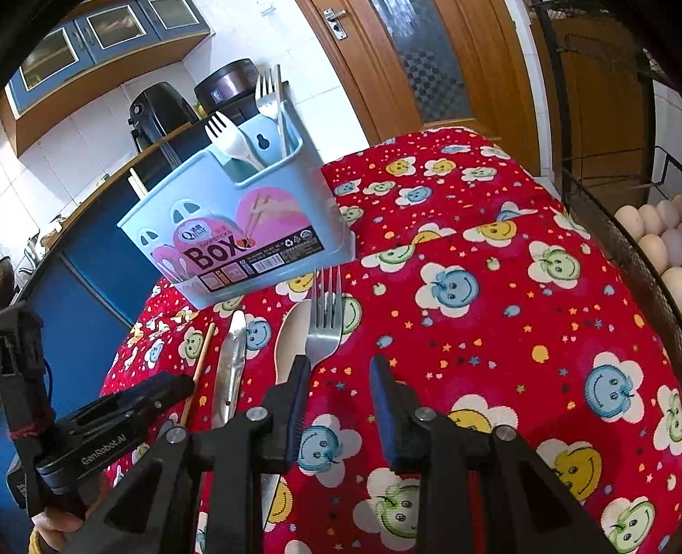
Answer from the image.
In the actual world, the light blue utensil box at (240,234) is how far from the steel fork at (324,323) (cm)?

That's roughly 9 centimeters.

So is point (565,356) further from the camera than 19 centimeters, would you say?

no

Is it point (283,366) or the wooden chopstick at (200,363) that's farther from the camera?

It's the wooden chopstick at (200,363).

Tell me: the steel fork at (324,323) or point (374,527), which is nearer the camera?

Should be point (374,527).

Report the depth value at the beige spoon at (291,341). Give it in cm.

Around 17 centimeters.

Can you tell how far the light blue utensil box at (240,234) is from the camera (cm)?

It's 20 centimeters away.

